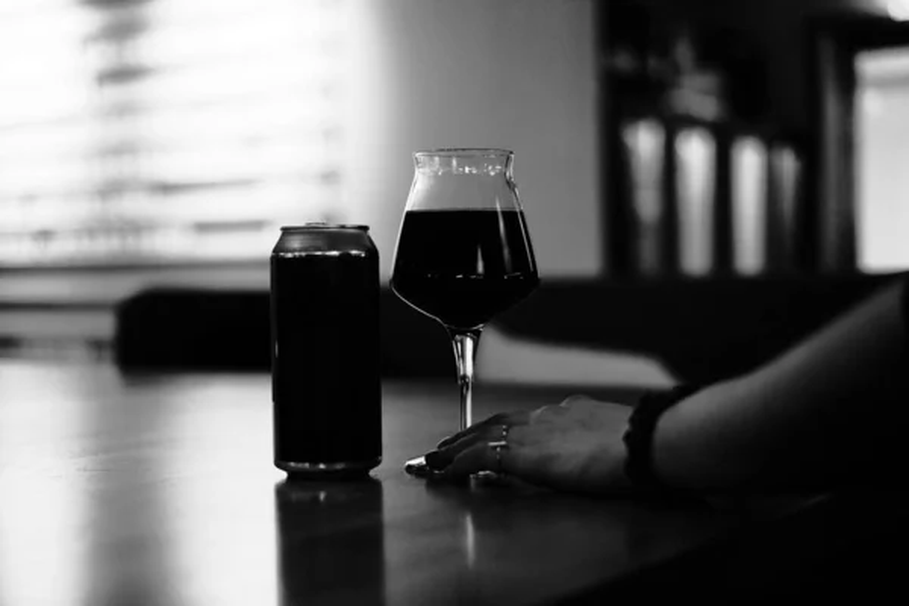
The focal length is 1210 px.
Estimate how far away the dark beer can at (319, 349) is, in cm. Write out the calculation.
Edges: (325, 223), (323, 473)
Actual size ≈ 18.6 cm
Size in the image = √((325 − 323)² + (473 − 223)²) = 250 px
Distance from the camera = focal length × actual size / size in the image = 1210 × 18.6 / 250 = 90.0 cm
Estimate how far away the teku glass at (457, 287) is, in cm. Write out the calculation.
Edges: (512, 160), (461, 421)
Actual size ≈ 21.2 cm
Size in the image = √((512 − 461)² + (421 − 160)²) = 266 px
Distance from the camera = focal length × actual size / size in the image = 1210 × 21.2 / 266 = 96.4 cm
